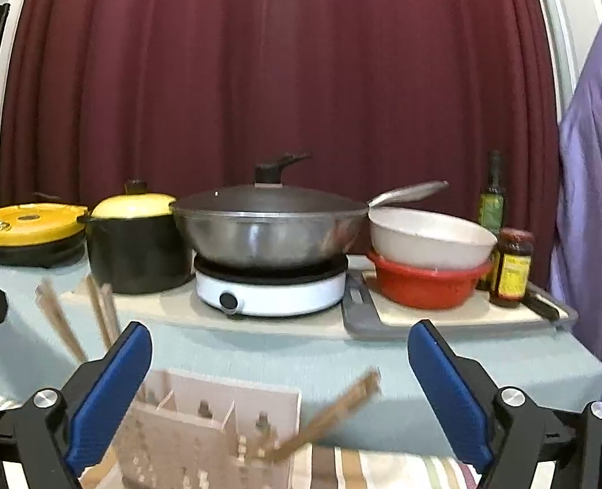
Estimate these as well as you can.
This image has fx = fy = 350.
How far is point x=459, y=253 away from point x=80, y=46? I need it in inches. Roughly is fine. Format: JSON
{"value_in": 49}
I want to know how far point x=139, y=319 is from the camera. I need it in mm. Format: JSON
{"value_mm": 516}
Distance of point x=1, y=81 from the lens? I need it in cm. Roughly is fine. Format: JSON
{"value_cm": 78}
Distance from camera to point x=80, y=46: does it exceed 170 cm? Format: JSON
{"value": false}
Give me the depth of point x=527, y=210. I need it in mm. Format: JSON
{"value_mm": 708}
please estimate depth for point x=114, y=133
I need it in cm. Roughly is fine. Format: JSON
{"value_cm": 91}
